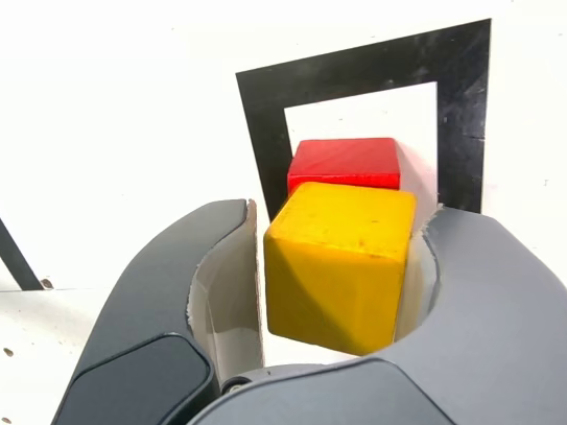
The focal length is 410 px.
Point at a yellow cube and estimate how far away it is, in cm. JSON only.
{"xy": [333, 267], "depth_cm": 11.0}
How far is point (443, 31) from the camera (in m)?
0.148
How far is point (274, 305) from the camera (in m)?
0.122
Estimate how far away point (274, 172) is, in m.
0.193
